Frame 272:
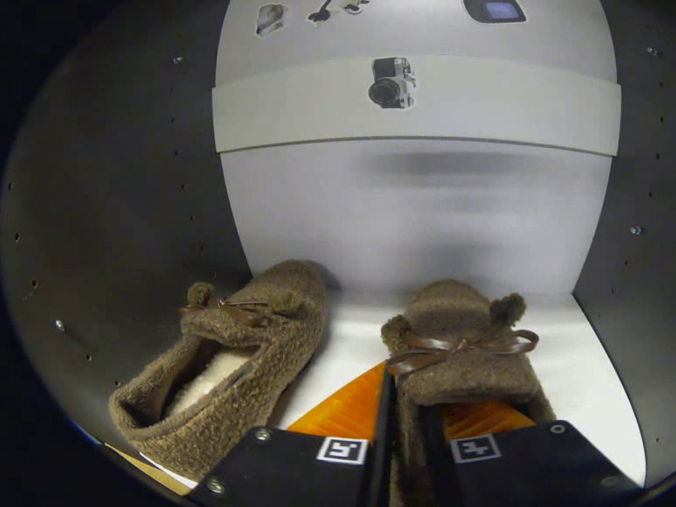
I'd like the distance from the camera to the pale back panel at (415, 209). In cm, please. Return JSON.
{"result_cm": 20.6}
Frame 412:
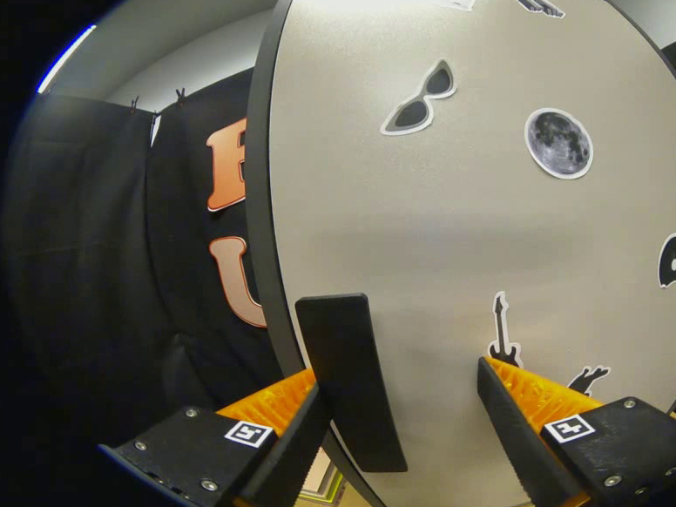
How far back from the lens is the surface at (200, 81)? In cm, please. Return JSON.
{"result_cm": 87.5}
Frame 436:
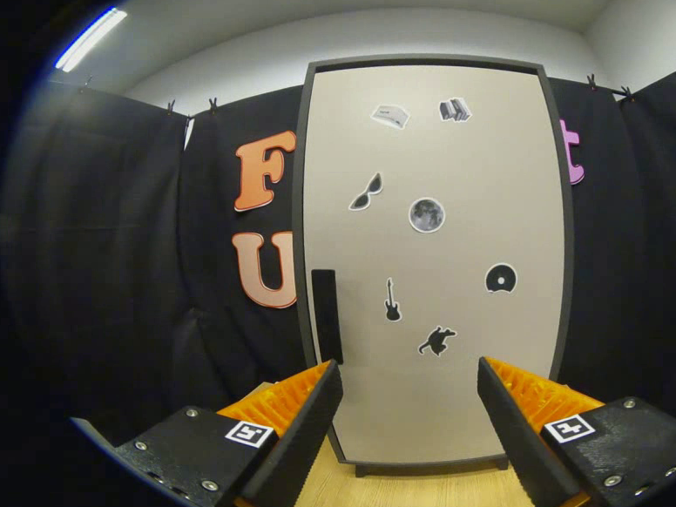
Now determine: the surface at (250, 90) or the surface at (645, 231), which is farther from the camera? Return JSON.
{"result": "surface at (250, 90)"}
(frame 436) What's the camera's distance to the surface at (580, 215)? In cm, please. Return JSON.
{"result_cm": 67.9}
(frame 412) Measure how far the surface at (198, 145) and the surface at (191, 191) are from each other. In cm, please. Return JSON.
{"result_cm": 17.1}
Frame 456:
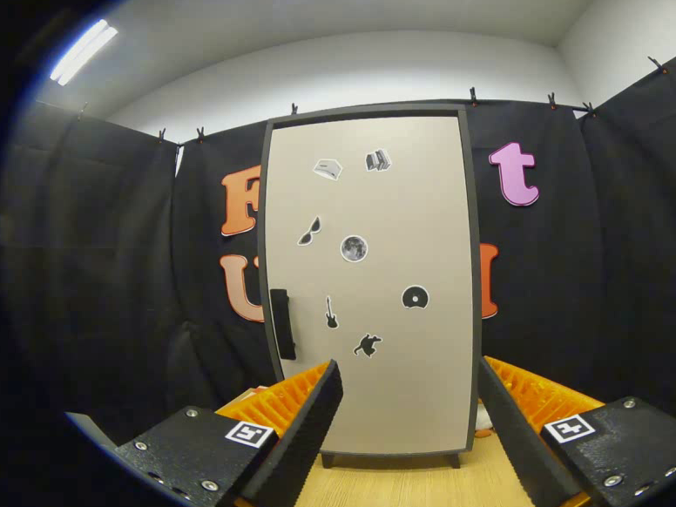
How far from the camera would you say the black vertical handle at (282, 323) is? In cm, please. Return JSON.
{"result_cm": 36.7}
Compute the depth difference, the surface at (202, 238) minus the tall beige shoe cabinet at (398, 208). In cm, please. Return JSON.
{"result_cm": 80.8}
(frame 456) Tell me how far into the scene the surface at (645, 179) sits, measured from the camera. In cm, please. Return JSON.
{"result_cm": 49.5}
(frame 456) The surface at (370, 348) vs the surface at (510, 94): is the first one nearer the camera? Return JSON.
{"result": true}
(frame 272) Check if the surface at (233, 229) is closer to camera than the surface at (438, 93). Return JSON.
{"result": false}
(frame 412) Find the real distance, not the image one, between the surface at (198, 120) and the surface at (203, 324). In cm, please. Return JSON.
{"result_cm": 75.8}
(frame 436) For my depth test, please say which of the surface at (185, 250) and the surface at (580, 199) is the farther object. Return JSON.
{"result": "surface at (185, 250)"}
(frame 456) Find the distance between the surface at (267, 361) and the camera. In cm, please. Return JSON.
{"result_cm": 105.0}
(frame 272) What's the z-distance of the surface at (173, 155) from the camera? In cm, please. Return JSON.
{"result_cm": 18.6}
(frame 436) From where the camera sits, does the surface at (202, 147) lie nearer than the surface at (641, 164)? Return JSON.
{"result": false}
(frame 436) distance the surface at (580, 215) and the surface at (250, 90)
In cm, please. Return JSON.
{"result_cm": 149.1}
